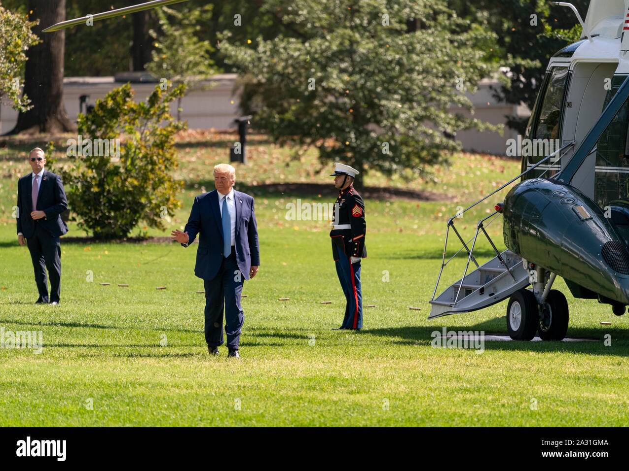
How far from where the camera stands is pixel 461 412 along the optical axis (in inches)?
330

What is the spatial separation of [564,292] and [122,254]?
10135 millimetres

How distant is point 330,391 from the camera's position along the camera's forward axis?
9.13 m

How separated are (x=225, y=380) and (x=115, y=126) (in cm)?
1716

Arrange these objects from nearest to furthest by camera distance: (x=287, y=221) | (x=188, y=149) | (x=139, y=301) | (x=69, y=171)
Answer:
(x=139, y=301) < (x=69, y=171) < (x=287, y=221) < (x=188, y=149)

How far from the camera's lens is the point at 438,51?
36.5 m

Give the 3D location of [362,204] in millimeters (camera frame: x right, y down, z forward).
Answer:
(614, -402, 14283)

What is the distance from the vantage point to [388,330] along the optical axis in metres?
13.9

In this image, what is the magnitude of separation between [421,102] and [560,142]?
2308cm

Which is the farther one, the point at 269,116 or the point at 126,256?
the point at 269,116

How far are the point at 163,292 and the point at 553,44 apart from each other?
64.2 ft

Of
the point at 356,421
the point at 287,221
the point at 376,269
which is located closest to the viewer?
the point at 356,421

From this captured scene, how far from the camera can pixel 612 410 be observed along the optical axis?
8489 millimetres

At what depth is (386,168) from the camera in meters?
35.8

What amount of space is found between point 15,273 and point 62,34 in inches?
894

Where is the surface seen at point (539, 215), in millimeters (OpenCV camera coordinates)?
(2412, -220, 11935)

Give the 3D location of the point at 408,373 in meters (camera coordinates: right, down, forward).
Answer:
(0.85, 1.26, 10.14)

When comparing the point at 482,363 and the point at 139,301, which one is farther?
the point at 139,301

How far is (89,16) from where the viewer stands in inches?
497

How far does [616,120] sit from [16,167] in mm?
27304

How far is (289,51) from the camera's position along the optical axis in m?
35.7

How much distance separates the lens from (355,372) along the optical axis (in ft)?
33.4

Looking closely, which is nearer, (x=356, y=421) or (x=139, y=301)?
(x=356, y=421)
